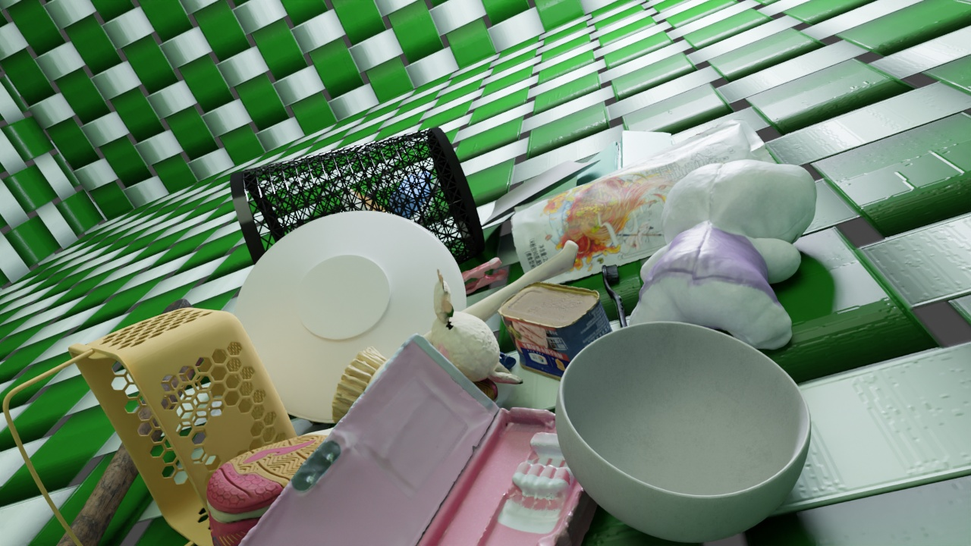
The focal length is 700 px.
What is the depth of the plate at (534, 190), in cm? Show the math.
Edges: (483, 224), (590, 160)
Actual size ~ 15.6 cm
Size in the image = sqrt((590 - 483)**2 + (224 - 160)**2) = 125 px
Depth = focal length * actual size / size in the image = 700 * 15.6 / 125 = 87.4 cm
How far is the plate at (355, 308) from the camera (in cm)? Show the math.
Edges: (272, 381), (439, 239)
Actual size ~ 21.0 cm
Size in the image = sqrt((439 - 272)**2 + (381 - 239)**2) = 219 px
Depth = focal length * actual size / size in the image = 700 * 21.0 / 219 = 67.1 cm
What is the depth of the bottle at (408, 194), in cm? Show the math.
Edges: (392, 212), (431, 177)
Actual size ~ 8.9 cm
Size in the image = sqrt((431 - 392)**2 + (212 - 177)**2) = 52 px
Depth = focal length * actual size / size in the image = 700 * 8.9 / 52 = 119.8 cm
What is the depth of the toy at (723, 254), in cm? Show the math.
Edges: (792, 164), (756, 349)
Actual size ~ 15.3 cm
Size in the image = sqrt((792 - 756)**2 + (349 - 164)**2) = 188 px
Depth = focal length * actual size / size in the image = 700 * 15.3 / 188 = 57.0 cm
